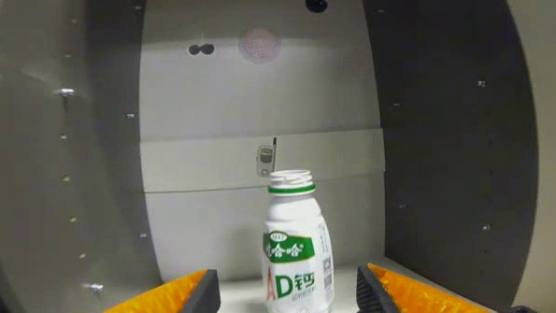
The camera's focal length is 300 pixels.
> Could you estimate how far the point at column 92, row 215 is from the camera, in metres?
0.210
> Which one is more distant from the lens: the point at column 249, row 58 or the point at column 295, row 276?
point at column 249, row 58
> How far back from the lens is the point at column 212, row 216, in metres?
0.409
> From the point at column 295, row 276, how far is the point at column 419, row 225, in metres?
0.232
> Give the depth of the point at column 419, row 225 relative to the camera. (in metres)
0.377
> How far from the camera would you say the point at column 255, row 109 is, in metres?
0.417
